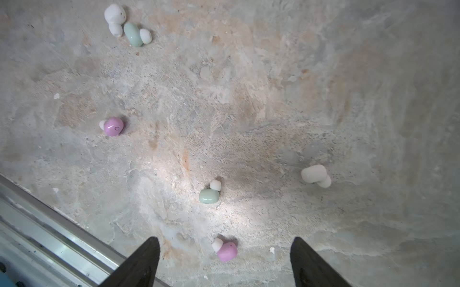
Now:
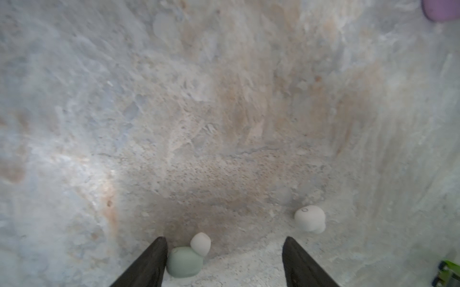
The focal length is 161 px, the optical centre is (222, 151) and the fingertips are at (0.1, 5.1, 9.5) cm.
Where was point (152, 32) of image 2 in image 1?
[200, 77]
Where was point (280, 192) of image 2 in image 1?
[286, 155]
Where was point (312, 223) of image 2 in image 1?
[313, 175]
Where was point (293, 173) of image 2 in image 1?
[296, 141]
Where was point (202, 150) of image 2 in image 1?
[228, 130]
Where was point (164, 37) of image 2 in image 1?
[205, 77]
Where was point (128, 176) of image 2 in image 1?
[193, 146]
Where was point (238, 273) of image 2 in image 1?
[261, 214]
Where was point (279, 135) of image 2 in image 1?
[279, 115]
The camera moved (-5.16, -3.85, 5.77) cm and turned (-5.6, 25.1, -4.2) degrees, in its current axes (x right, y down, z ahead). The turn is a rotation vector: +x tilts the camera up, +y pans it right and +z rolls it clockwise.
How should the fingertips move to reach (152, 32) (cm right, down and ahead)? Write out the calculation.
In image 1: (200, 77)
Lens distortion: small
Without the rotation = (200, 77) rotated by (5.6, -25.1, 4.2) degrees = (122, 37)
Parallax in x = 122 − 152 = -30 px
Pixels from centre = 122 − 222 = -100 px
Depth = (focal length × move right − pixels from centre × move ahead) ÷ parallax = (161 × (-5.16) − (-100) × 5.77) ÷ (-30) = (-830.76 − (-577)) ÷ (-30) = -253.76 ÷ (-30) = 8.5 cm
Right of the camera ≈ -3.7 cm
Down from the camera ≈ -5.9 cm
From the fingertips = (right, down, depth) − fingertips = (-3.7, -5.9, 8.5) − (0.1, 5.1, 9.5) = (-3.8, -11.0, -1.0) cm
Is that point where the fingertips would close? no
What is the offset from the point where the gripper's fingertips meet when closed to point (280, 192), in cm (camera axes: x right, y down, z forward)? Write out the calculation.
In image 1: (286, 155)
Lens distortion: small
Without the rotation = (286, 155) rotated by (5.6, -25.1, 4.2) degrees = (213, 141)
Parallax in x = 213 − 280 = -67 px
Pixels from centre = 213 − 222 = -9 px
Depth = (focal length × move right − pixels from centre × move ahead) ÷ parallax = (161 × (-5.16) − (-9) × 5.77) ÷ (-67) = (-830.76 − (-51.93)) ÷ (-67) = -778.83 ÷ (-67) = 11.6 cm
Right of the camera ≈ 4.1 cm
Down from the camera ≈ 2.7 cm
From the fingertips = (right, down, depth) − fingertips = (4.1, 2.7, 11.6) − (0.1, 5.1, 9.5) = (4.0, -2.4, 2.1) cm
Is that point where the fingertips would close? no
